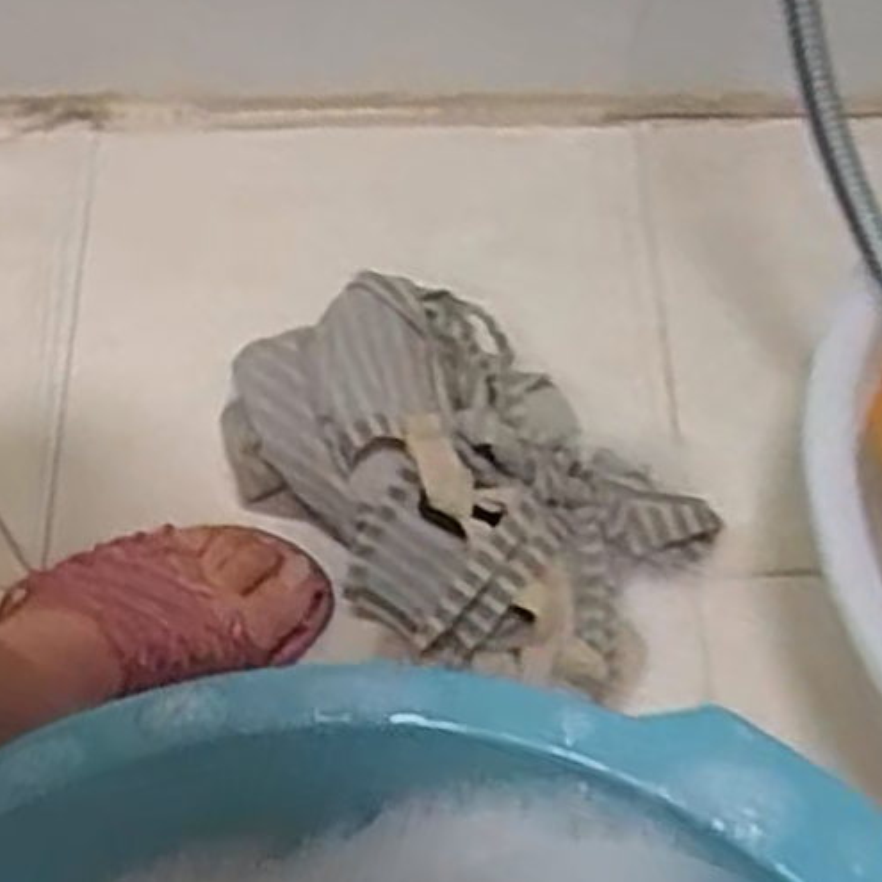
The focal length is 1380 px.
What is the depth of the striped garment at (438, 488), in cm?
61.8
